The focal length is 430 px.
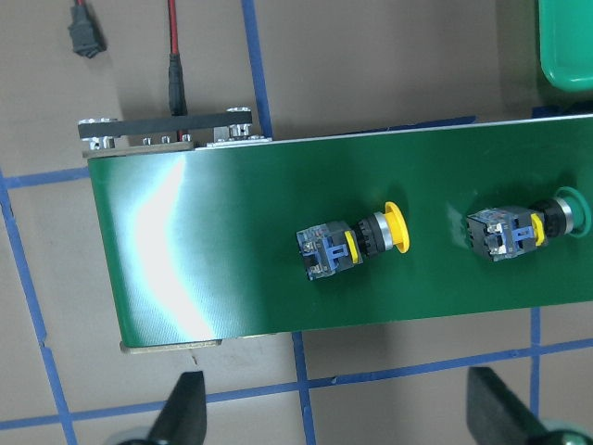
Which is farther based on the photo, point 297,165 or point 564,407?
point 564,407

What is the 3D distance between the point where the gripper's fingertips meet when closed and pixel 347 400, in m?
0.310

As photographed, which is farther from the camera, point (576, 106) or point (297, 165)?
point (576, 106)

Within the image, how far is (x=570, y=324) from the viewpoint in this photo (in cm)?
43.5

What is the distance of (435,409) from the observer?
0.450 metres

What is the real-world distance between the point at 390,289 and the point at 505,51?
23.1cm

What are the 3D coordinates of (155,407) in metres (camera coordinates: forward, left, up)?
(0.432, 0.145, -0.185)

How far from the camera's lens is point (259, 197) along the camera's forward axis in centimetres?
31.5

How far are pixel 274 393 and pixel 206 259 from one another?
190 mm

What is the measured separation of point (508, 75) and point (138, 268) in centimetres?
34.9

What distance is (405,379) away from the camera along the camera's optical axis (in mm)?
440

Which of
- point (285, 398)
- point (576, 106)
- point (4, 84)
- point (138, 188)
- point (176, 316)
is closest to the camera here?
point (138, 188)

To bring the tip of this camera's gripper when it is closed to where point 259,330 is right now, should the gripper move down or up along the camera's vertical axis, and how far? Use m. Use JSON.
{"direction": "down", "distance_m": 0.026}

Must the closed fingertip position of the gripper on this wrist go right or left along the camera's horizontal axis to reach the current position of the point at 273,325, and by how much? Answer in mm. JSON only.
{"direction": "left", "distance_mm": 32}

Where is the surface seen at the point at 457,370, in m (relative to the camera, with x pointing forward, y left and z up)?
(0.440, -0.162, -0.150)

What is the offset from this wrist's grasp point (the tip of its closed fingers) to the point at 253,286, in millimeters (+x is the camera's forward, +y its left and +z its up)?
(169, 47, 10)

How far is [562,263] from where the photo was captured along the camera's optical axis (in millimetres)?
339

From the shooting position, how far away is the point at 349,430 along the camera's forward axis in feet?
1.477

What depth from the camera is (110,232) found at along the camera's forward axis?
0.316 metres

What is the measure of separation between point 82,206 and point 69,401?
0.658 feet

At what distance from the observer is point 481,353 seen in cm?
43.8

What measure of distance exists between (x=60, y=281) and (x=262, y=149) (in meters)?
0.239

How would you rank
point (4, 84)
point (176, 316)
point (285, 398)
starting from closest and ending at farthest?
point (176, 316), point (4, 84), point (285, 398)

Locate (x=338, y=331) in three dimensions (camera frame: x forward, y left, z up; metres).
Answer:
(0.424, -0.039, -0.106)

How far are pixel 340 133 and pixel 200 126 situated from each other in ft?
0.413

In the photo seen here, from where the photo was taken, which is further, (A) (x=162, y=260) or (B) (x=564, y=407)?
(B) (x=564, y=407)

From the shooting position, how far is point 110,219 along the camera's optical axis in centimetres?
31.3
